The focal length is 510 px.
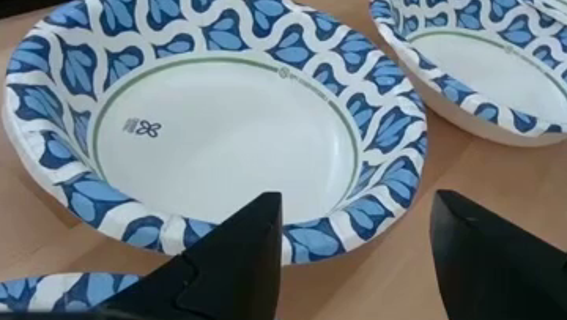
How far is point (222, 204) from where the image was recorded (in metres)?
0.238

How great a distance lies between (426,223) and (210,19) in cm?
16.6

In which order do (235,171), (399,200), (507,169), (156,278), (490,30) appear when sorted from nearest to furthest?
1. (156,278)
2. (399,200)
3. (235,171)
4. (507,169)
5. (490,30)

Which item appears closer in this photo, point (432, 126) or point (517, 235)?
point (517, 235)

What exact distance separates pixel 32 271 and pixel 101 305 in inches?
2.27

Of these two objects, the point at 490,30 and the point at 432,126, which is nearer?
the point at 432,126

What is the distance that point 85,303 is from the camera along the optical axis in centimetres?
16.3

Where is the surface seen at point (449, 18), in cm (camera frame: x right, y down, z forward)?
(13.4, -11.4, 39.8)

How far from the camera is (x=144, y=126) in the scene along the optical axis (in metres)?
0.256

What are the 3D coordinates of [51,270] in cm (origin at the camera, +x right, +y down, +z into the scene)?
(-8.9, 4.2, 20.4)

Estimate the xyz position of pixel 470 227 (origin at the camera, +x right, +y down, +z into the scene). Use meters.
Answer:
(0.031, 0.011, 0.085)

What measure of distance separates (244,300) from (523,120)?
254mm

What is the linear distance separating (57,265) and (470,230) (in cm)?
17.2

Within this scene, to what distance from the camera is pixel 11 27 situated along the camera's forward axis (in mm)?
300

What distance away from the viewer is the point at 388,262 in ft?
0.794

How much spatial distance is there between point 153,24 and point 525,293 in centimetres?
25.4

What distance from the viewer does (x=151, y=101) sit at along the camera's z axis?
10.58 inches

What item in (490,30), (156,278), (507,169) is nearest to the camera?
(156,278)

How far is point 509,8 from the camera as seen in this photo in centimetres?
39.3

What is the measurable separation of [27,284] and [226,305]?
0.123 m

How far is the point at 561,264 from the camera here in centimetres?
7.0

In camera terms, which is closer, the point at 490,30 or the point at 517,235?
the point at 517,235

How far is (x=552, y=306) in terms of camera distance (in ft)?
0.200
